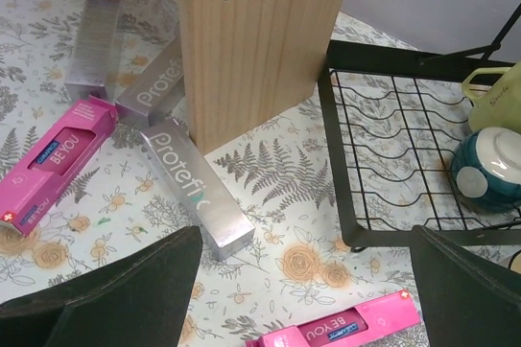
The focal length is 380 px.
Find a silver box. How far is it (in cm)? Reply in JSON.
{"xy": [188, 174], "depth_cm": 40.5}
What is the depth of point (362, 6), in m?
0.671
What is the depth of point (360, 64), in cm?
55.4
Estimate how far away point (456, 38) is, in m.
0.647
